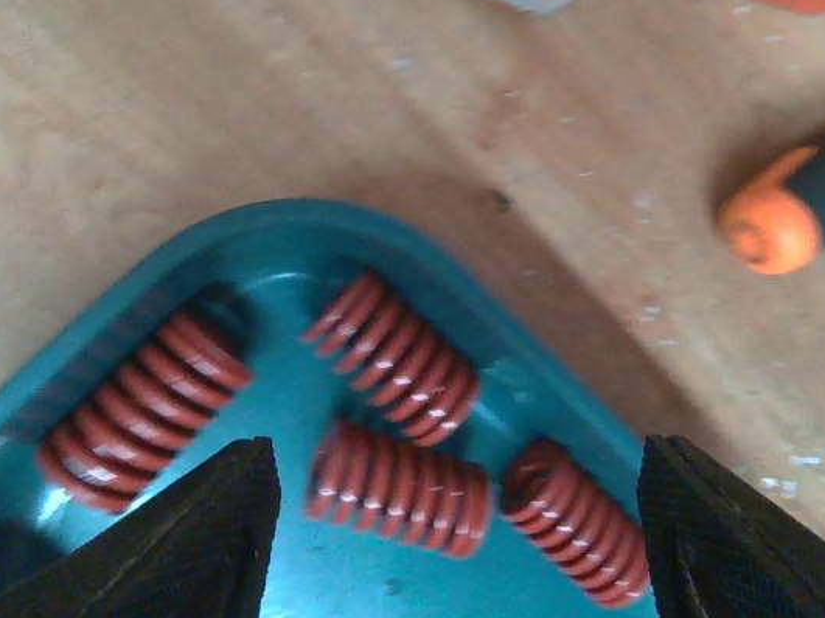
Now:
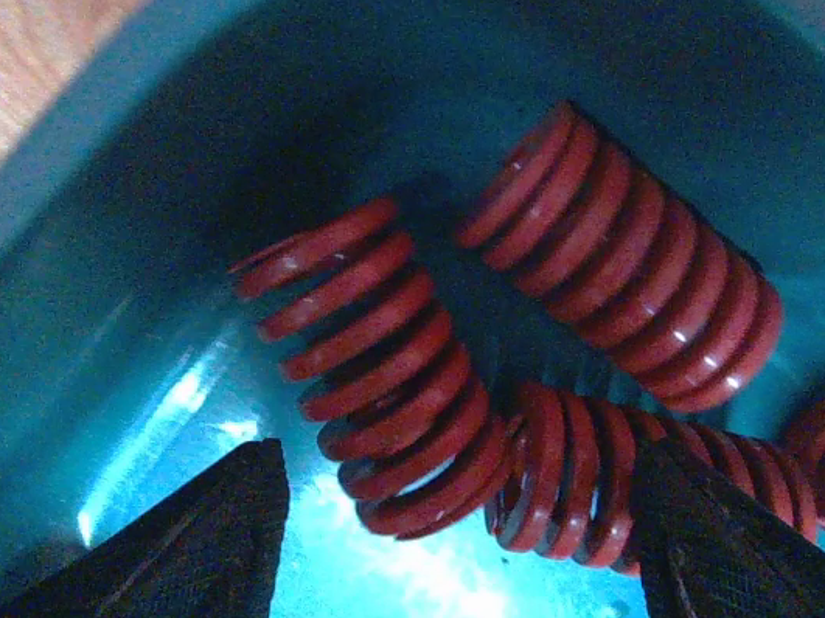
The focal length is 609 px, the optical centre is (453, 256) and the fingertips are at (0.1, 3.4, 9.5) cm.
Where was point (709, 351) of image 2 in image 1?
[434, 408]
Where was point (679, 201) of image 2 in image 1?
[430, 324]
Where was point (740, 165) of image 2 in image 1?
[447, 312]
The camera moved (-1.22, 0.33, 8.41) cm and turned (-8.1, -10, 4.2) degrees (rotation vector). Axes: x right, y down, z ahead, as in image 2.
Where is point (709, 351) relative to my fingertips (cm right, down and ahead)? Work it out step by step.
Same point in image 1: (434, 408)
Lens distortion: small
Corrected for the turn = (434, 408) rotated by (8.1, 10, -4.2) degrees = (548, 317)
Parallax in x = 548 - 709 = -161 px
Pixels from centre = 548 - 453 = 95 px
Depth = (focal length * move right - pixels from centre * move ahead) / parallax = (609 * (-1.22) - 95 * 8.41) / (-161) = (-742.98 - 798.95) / (-161) = -1541.93 / (-161) = 9.6 cm
Right of the camera = (x - centre x) * depth / focal length = (709 - 453) * 9.6 / 609 = 4.0 cm
Down from the camera = (y - centre y) * depth / focal length = (351 - 256) * 9.6 / 609 = 1.5 cm
Offset = (right, down, depth) - fingertips = (4.0, 1.5, 9.6) - (0.1, 3.4, 9.5) = (3.9, -1.9, 0.1) cm
Between the fingers? maybe
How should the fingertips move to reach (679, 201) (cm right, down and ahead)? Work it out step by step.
Same point in image 1: (430, 324)
Lens distortion: small
Corrected for the turn = (430, 324) rotated by (8.1, 10, -4.2) degrees = (539, 235)
Parallax in x = 539 - 679 = -140 px
Pixels from centre = 539 - 453 = 86 px
Depth = (focal length * move right - pixels from centre * move ahead) / parallax = (609 * (-1.22) - 86 * 8.41) / (-140) = (-742.98 - 723.26) / (-140) = -1466.24 / (-140) = 10.5 cm
Right of the camera = (x - centre x) * depth / focal length = (679 - 453) * 10.5 / 609 = 3.9 cm
Down from the camera = (y - centre y) * depth / focal length = (201 - 256) * 10.5 / 609 = -0.9 cm
Offset = (right, down, depth) - fingertips = (3.9, -0.9, 10.5) - (0.1, 3.4, 9.5) = (3.8, -4.3, 1.0) cm
Between the fingers? no
